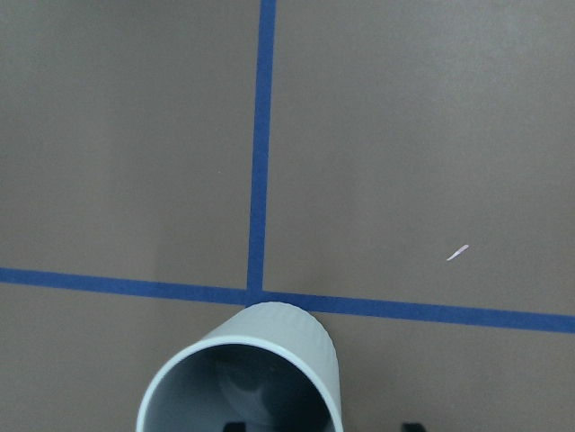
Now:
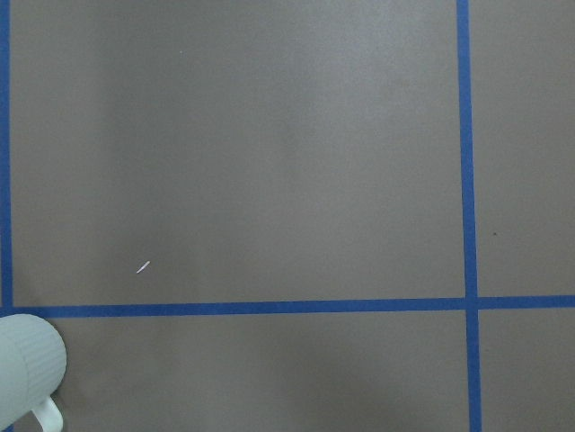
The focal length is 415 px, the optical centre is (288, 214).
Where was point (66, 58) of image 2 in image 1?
out of view
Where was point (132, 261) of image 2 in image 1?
[440, 242]
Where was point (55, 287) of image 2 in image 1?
[323, 268]
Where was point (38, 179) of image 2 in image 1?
[309, 116]
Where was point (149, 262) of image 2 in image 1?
[467, 246]
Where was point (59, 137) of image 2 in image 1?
[344, 58]
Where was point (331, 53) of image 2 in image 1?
out of view
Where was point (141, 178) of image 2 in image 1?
[462, 124]
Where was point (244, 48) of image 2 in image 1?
out of view
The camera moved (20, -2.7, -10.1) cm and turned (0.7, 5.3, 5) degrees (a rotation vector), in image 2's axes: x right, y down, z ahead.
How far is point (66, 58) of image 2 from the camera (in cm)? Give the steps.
Match in image 1: out of view, so can't triangulate
Depth ≈ 36.1 cm
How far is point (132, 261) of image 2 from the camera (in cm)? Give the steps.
Match in image 1: (440, 242)
Lens distortion: small
Corrected for the turn = (440, 242) rotated by (-0.7, -5.3, -5) degrees = (400, 235)
Disparity in x = 400 - 132 = 268 px
Pixels from centre = 400 - 288 = 112 px
Depth = (focal length * move right - pixels from centre * move ahead) / disparity = (415 * 20 - 112 * (-10.1)) / 268 = (8300 - (-1131.2)) / 268 = 9431.2 / 268 = 35.2 cm
